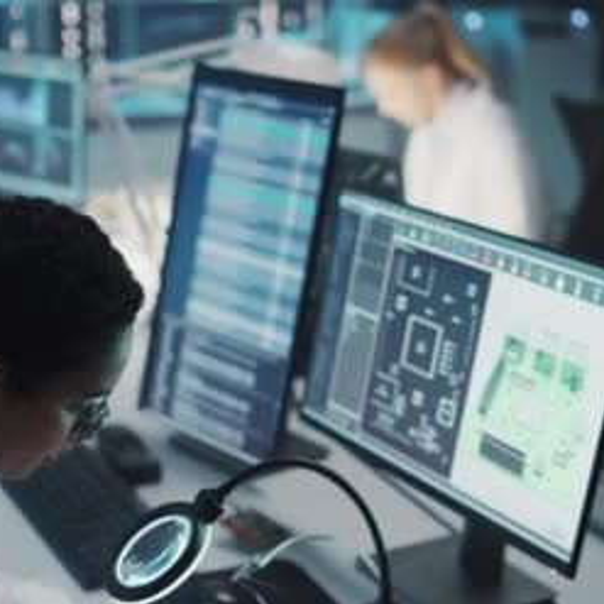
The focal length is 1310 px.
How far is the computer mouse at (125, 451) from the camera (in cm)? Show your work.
Edges: (103, 425), (155, 484)
Real size ≈ 11.2 cm
Size in pixels = √((155 − 103)² + (484 − 425)²) = 79 px
Depth = focal length × real size ÷ size in pixels = 1310 × 11.2 ÷ 79 = 185.7 cm
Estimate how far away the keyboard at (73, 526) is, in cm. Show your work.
Edges: (10, 480), (97, 589)
Real size ≈ 18.5 cm
Size in pixels = √((97 − 10)² + (589 − 480)²) = 139 px
Depth = focal length × real size ÷ size in pixels = 1310 × 18.5 ÷ 139 = 174.4 cm
